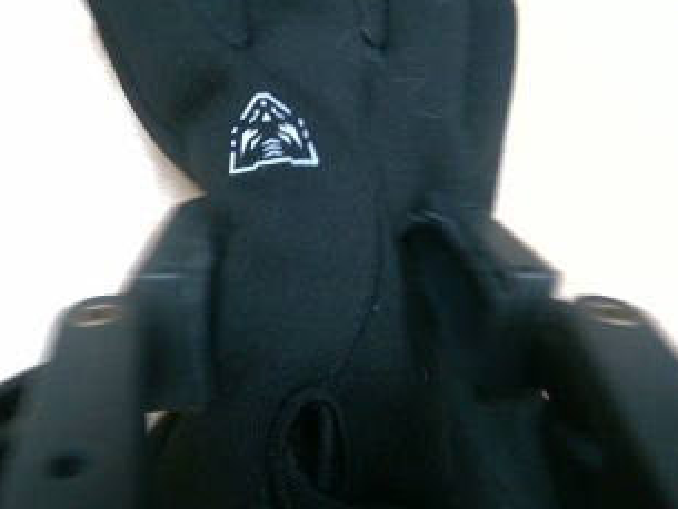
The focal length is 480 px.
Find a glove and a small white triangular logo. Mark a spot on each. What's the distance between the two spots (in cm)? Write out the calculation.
Glove: pixel (316, 85), depth ~ 11.1 cm
Small white triangular logo: pixel (270, 138), depth ~ 10.3 cm
Gap in the image plane ~ 1.7 cm
Depth gap = 11.1 - 10.3 = 0.8 cm
Total distance = sqrt(gap in the image plane**2 + depth gap**2) = sqrt(1.7**2 + 0.8**2) = 1.9 cm
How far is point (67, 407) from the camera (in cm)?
5.7
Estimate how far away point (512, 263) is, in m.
0.080
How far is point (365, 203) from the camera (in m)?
0.102
